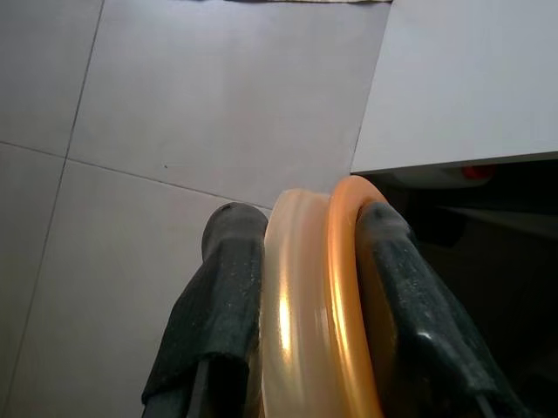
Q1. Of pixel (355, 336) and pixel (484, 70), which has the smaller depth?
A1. pixel (355, 336)

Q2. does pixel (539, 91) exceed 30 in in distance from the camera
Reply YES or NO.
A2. NO

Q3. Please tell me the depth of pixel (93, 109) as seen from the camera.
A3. 23.3 in

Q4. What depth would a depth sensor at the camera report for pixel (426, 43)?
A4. 19.7 in

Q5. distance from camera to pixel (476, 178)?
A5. 17.9 in

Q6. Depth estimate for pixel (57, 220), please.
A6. 23.7 in

